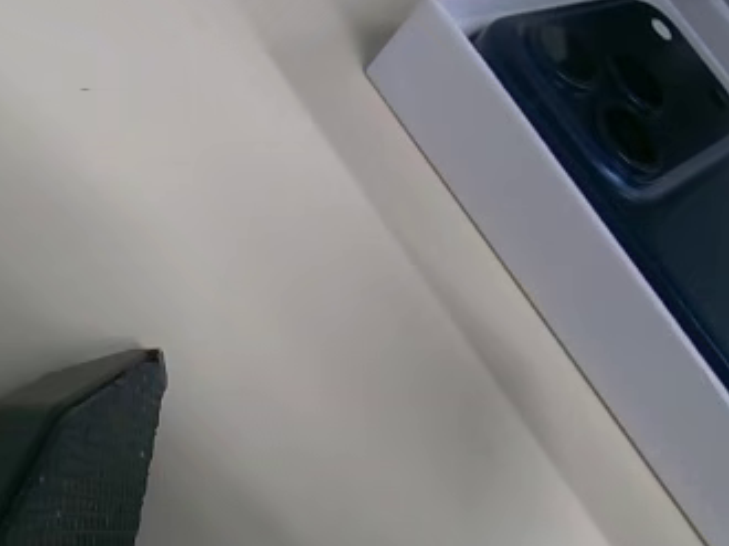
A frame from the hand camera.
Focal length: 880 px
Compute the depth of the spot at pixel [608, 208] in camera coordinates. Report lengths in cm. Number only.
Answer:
13.7
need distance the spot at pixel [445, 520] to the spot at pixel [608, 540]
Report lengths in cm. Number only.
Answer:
3.1
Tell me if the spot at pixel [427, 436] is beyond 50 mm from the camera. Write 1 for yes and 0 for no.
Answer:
1
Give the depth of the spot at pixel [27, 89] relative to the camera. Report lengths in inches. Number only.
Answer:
4.7
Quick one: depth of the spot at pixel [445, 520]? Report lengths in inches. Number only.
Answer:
4.7
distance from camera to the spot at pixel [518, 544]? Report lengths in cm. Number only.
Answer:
12.3
